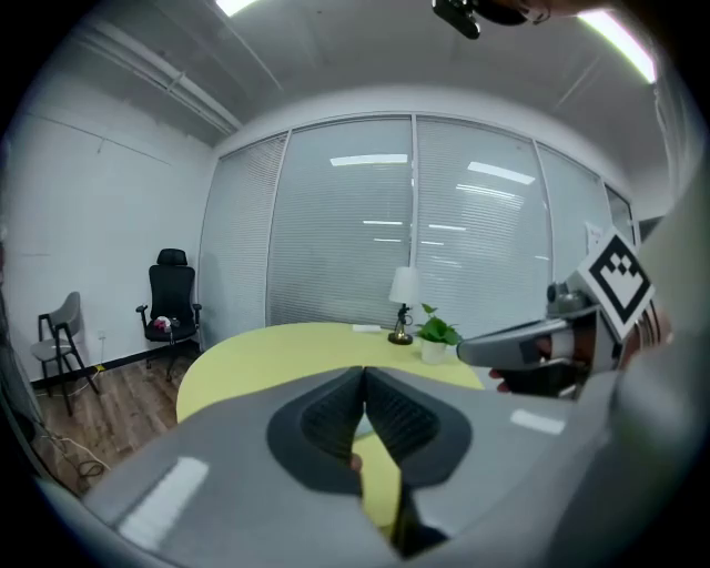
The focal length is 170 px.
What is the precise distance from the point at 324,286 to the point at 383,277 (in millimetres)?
407

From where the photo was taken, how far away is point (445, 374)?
1.633ft

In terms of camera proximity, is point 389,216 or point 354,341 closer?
point 354,341

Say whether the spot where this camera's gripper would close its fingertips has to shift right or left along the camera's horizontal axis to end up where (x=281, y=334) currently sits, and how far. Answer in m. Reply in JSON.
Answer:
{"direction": "left", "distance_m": 0.383}

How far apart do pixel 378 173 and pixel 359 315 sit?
1.00 m

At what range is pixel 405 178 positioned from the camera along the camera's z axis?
1.01m

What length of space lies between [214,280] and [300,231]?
43.17 inches

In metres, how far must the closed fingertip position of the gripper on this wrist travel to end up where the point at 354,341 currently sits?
0.70

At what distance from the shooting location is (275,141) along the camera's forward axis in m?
1.22

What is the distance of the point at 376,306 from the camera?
1075 mm

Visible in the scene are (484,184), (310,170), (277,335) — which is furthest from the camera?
(310,170)

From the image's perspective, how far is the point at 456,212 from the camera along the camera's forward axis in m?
0.95

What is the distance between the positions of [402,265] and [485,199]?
2.482ft

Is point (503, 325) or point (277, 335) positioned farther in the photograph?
point (503, 325)

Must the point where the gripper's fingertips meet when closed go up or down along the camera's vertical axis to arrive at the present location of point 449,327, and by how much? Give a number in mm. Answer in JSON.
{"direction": "down", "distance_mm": 113}

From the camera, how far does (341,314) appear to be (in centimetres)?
112.5

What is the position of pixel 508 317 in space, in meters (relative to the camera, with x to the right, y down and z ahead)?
(1.018, 0.233, 0.895)

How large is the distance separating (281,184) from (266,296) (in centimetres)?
93.7

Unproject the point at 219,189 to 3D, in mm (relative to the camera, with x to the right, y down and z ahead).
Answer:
(-1520, -1035, 1373)

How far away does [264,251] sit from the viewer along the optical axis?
1.24 meters

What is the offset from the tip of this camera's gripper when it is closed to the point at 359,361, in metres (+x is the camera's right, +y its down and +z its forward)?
(-0.001, 0.232, 0.470)

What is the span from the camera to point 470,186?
0.92 metres

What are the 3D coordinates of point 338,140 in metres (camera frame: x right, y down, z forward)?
(-0.154, -1.155, 1.100)

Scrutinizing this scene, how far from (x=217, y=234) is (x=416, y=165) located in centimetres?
188.9

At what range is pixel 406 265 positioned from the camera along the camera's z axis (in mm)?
1030

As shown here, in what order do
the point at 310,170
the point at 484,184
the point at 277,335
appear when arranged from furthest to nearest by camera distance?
the point at 310,170, the point at 484,184, the point at 277,335

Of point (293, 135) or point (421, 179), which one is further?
point (293, 135)
